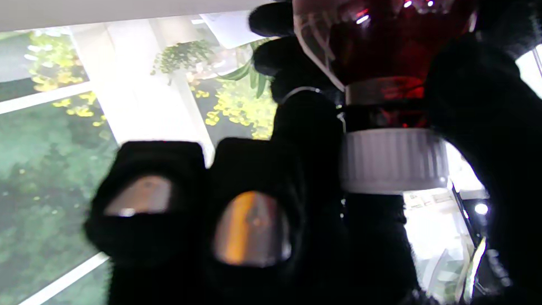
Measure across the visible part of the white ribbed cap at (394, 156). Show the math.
Actual span ≈ 1.7 cm
Edge pixels: (394, 128), (394, 193)
Span in pixels = 193 - 128 = 65 px
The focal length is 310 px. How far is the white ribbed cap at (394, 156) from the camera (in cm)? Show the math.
Depth = focal length × actual span / span in pixels = 310 × 1.7 / 65 = 8.1 cm
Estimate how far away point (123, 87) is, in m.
0.434
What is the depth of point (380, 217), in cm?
9.5
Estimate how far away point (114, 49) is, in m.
0.433
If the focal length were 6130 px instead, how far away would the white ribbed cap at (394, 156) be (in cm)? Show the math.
Depth = focal length × actual span / span in pixels = 6130 × 1.7 / 65 = 160.3 cm
